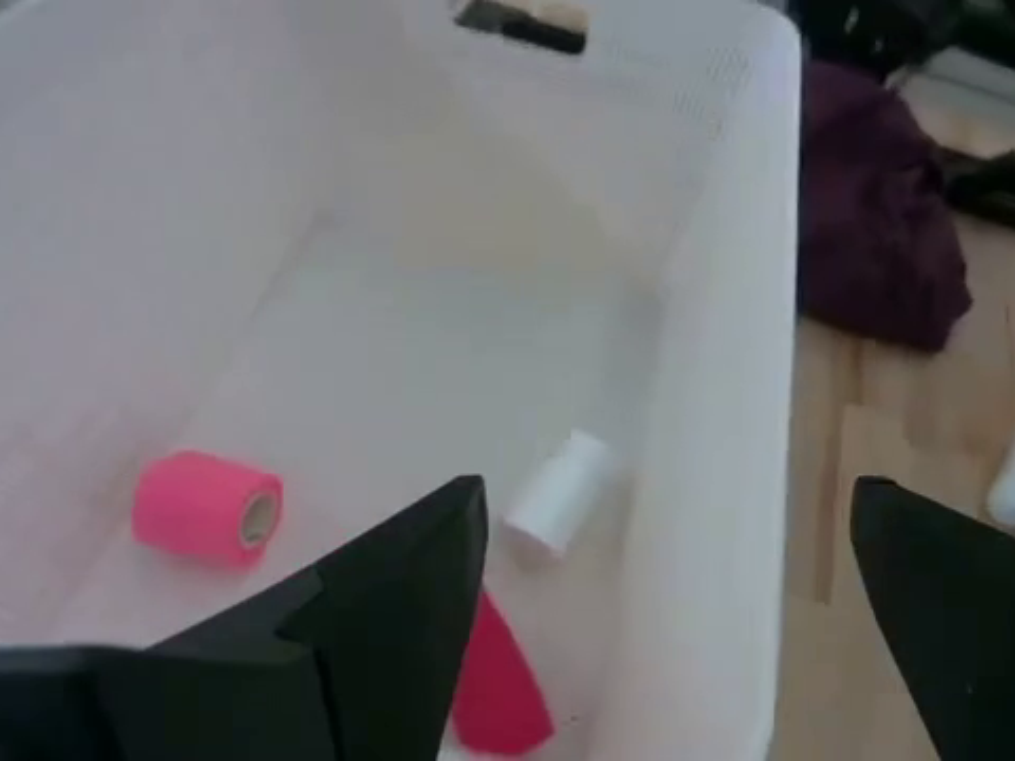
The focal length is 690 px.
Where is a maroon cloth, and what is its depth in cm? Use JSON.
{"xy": [880, 252], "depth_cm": 52.2}
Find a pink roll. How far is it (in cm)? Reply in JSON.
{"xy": [208, 499], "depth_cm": 33.1}
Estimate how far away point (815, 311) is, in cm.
54.4
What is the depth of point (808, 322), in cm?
55.3
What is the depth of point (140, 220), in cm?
32.2
